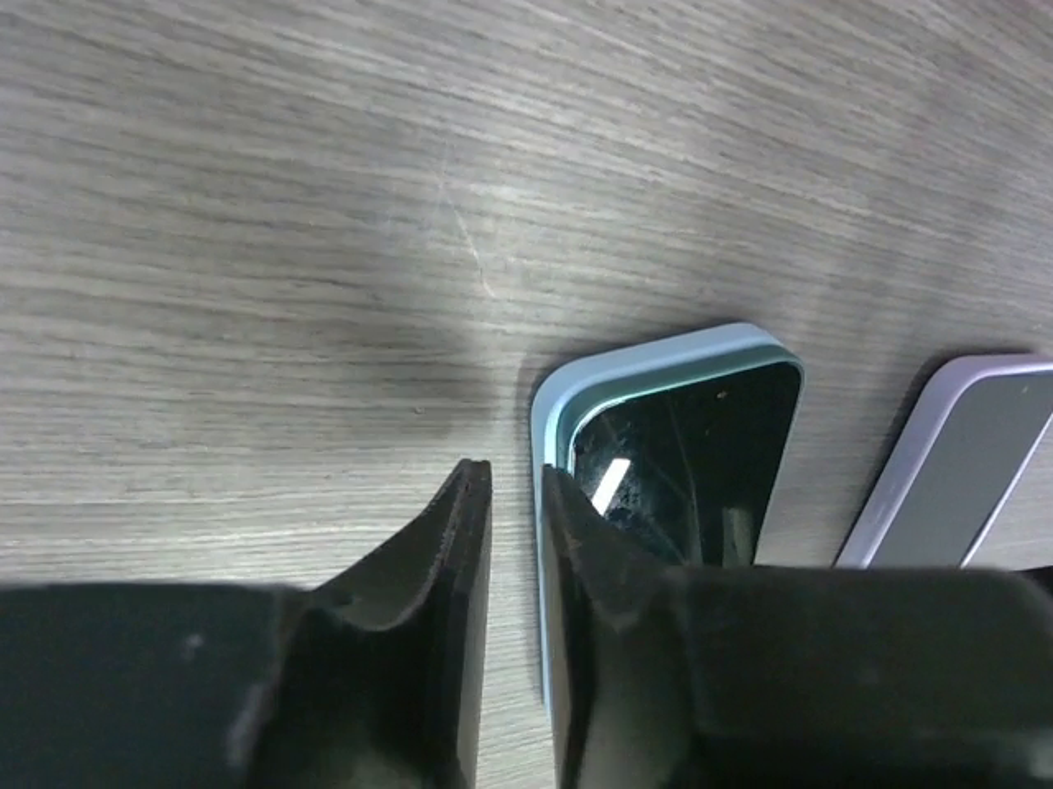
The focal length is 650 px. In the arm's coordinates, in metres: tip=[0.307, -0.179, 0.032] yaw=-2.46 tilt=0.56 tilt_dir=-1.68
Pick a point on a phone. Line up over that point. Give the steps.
Phone: pixel (978, 423)
Where the gripper would land: (483, 437)
Offset right in the picture: about 0.188 m
Offset up in the picture: about -0.033 m, after correcting for the viewing angle (in raw pixels, the point is above the landing spot)
Picture right, in the arm's axes = (cos(yaw), sin(yaw)) = (cos(-2.46), sin(-2.46)) = (-0.777, -0.630)
Picture up, in the arm's axes = (-sin(yaw), cos(yaw)) = (0.630, -0.777)
Move = offset right * picture right + offset up * picture up = 0.188 * (-0.777, -0.630) + (-0.033) * (0.630, -0.777) = (-0.167, -0.093) m
Target = tip + move = (0.307, -0.179) + (-0.167, -0.093) = (0.140, -0.272) m
Length of the move = sqrt((-0.167)^2 + (-0.093)^2) = 0.191 m
Lined up before the move (within 0.02 m)? 0.191 >= 0.02, so no
